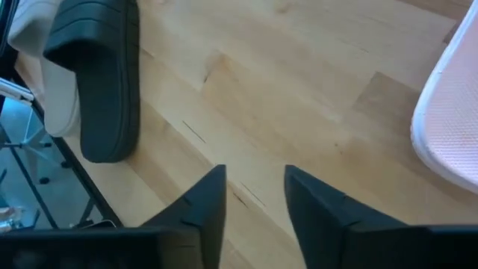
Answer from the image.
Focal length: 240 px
the depth at the pink slide @ (445, 115)?
(1) 23.4 cm
(2) 44.5 cm
(3) 12.3 cm
(4) 6.5 cm
(3)
How far is the pale grey slide @ (35, 13) from where the picture was taken?
(1) 29.9 cm
(2) 57.4 cm
(1)
lateral offset of the pink slide @ (445, 115) from the gripper fingers?
(1) 9.5 cm to the left
(2) 9.5 cm to the right
(2)
Does the pale grey slide @ (35, 13) appear on the left or right relative to the tool tip?
(1) left
(2) right
(1)
